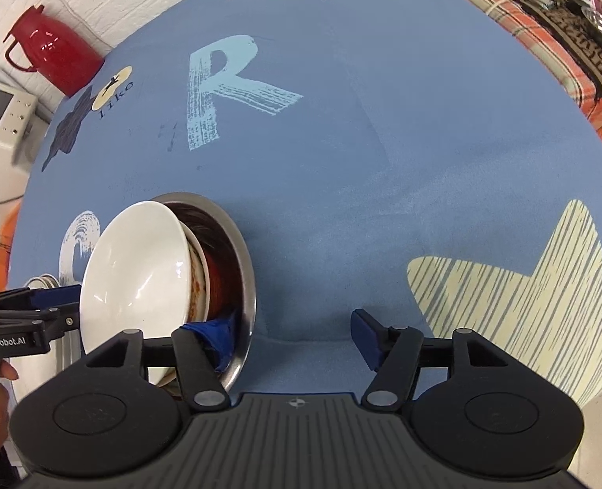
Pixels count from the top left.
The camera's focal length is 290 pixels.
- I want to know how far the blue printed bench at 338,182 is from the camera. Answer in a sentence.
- The distance between the lens and the blue printed bench at 338,182 is 196 millimeters.
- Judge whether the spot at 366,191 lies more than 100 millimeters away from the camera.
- yes
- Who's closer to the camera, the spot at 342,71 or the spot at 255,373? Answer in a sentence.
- Between the spot at 255,373 and the spot at 342,71, the nearer to the camera turns out to be the spot at 255,373.
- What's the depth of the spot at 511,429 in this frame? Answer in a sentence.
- Relative to the camera, the spot at 511,429 sits at a depth of 39 millimeters.
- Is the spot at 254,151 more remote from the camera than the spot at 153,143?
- no
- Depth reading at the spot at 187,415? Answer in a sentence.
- Relative to the camera, the spot at 187,415 sits at a depth of 51 millimeters.
